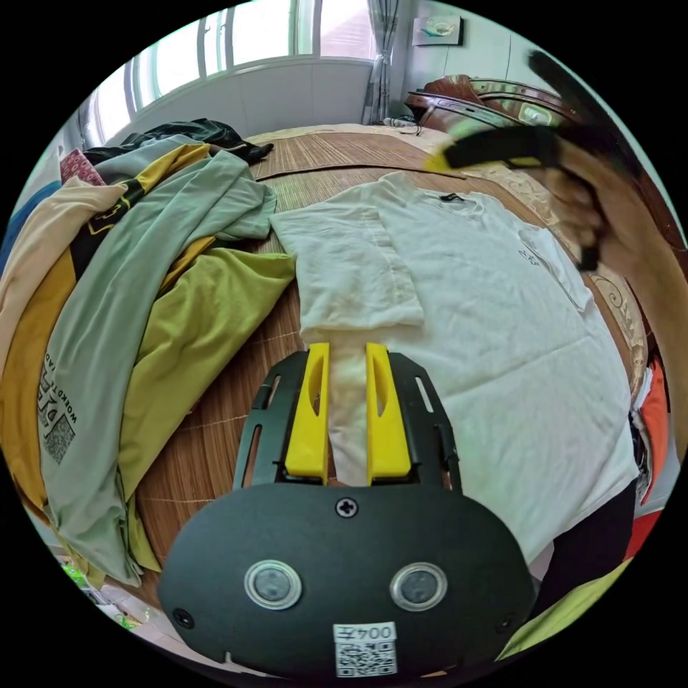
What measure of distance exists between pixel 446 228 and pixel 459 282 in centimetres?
16.6

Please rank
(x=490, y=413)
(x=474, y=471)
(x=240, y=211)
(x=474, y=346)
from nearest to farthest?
(x=474, y=471) < (x=490, y=413) < (x=474, y=346) < (x=240, y=211)

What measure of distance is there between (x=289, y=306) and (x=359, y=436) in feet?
0.623

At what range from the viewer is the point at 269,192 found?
1.266ft

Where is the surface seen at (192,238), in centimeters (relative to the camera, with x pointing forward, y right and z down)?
(20.8, -21.9, -15.8)

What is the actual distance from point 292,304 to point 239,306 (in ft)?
0.237

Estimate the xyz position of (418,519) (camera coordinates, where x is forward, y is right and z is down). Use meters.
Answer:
(0.042, 0.020, 0.047)

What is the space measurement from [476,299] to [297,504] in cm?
32.4

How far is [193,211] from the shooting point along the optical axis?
21.5 centimetres

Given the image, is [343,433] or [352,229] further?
[352,229]

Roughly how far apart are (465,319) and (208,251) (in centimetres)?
38.5

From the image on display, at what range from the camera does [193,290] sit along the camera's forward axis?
0.643ft

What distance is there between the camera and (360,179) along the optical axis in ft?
1.461

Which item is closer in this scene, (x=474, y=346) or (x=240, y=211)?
(x=474, y=346)

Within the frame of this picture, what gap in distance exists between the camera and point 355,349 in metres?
0.226

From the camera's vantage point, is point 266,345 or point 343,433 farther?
point 266,345

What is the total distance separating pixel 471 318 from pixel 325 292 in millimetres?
203

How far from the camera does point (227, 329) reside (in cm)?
21.3

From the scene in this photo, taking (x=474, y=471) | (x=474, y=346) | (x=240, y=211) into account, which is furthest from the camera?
(x=240, y=211)

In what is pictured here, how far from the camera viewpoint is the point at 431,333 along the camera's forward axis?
0.782ft

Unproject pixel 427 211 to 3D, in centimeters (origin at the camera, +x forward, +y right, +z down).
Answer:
(37.5, 18.1, -31.4)

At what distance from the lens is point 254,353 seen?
239 mm

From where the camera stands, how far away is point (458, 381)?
215 mm
